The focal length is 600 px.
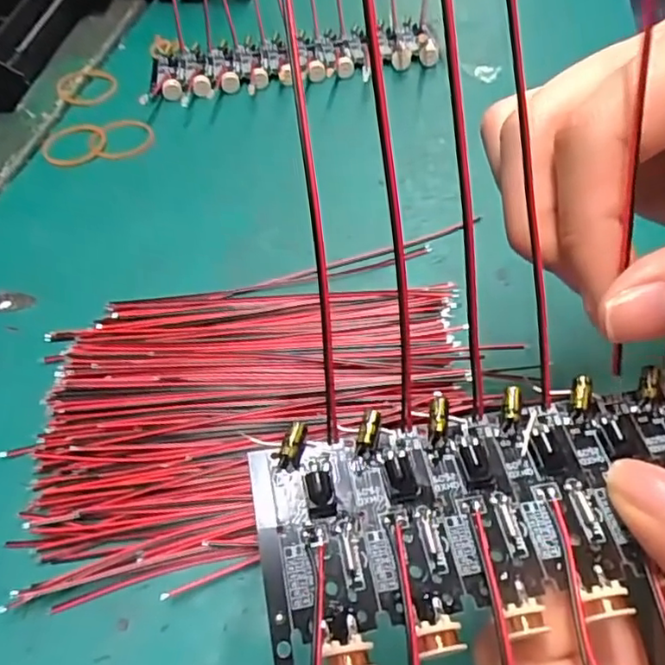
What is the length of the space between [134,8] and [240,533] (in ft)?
1.19

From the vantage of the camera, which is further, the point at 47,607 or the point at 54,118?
the point at 54,118

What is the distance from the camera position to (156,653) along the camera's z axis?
6.39 inches

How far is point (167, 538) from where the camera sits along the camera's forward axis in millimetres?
178

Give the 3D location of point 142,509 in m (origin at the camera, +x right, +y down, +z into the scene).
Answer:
(-0.058, 0.054, 0.183)

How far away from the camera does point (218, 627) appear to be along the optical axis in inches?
6.51

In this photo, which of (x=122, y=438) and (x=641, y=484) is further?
(x=122, y=438)

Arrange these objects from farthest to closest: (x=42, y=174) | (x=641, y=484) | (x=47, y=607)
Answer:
(x=42, y=174) > (x=47, y=607) > (x=641, y=484)

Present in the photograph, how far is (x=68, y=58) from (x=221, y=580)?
321 millimetres

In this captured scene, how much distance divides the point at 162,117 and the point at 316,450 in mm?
255

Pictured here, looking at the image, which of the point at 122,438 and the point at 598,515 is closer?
the point at 598,515

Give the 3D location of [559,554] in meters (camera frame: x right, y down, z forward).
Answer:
(0.043, 0.042, 0.114)

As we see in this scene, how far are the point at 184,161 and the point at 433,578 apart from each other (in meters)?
0.25

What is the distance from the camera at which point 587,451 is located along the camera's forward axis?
0.13 metres

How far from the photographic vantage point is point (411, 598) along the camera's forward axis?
0.355 ft

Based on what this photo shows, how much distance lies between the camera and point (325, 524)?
11.5cm

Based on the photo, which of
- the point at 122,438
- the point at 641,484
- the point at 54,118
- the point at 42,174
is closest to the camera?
the point at 641,484

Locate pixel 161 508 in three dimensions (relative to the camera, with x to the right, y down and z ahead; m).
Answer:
(-0.052, 0.054, 0.183)

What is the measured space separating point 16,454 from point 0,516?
0.02 metres

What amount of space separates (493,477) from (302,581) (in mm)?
43

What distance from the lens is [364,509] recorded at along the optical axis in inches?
4.62

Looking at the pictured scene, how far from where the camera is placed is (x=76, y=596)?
171 mm

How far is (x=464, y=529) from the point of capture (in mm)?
116
